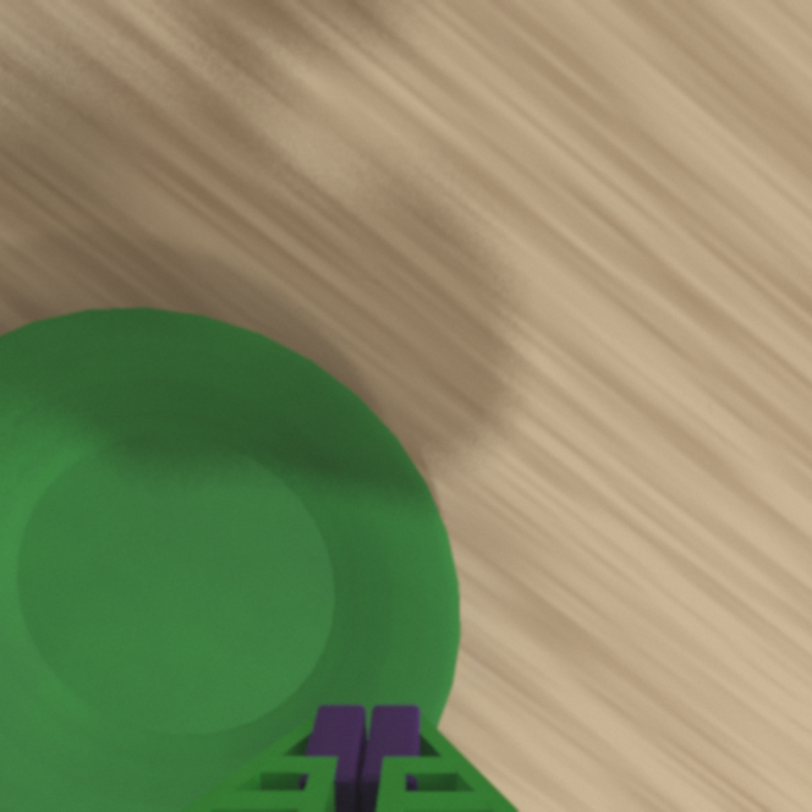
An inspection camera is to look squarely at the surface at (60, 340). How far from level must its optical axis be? ~62°
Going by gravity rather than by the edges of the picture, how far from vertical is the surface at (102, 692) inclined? ~90°
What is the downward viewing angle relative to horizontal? ~79°
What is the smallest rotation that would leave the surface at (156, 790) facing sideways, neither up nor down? ~62°
